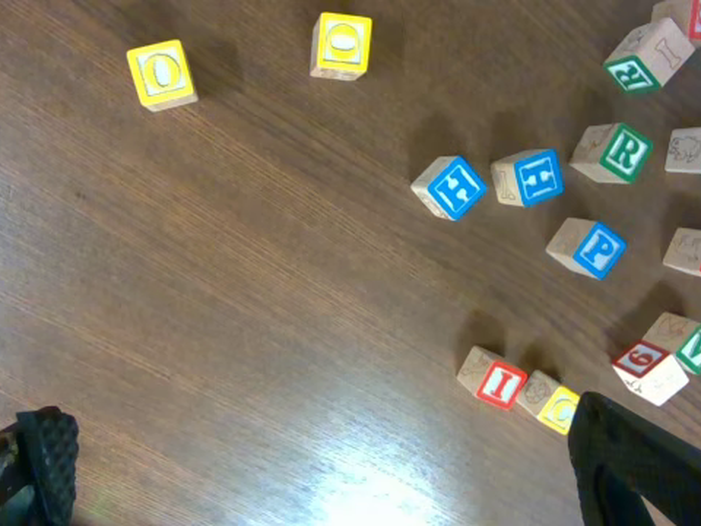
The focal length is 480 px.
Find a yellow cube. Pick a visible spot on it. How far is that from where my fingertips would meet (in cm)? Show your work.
Where the fingertips would meet: at (303, 431), depth ≈ 9.5 cm
Yellow cube: at (342, 29), depth ≈ 27.1 cm
Ahead = object depth - fingertip depth = 27.1 - 9.5 = 17.6 cm
Right of the fingertips ≈ 2.0 cm
Down from the fingertips ≈ -16.8 cm
Total distance = √(ahead² + right² + down²) = √(17.6² + 2.0² + (-16.8)²) = 24.4 cm
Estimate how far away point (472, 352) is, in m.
0.355
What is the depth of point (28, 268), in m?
0.302
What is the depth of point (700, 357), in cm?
34.8
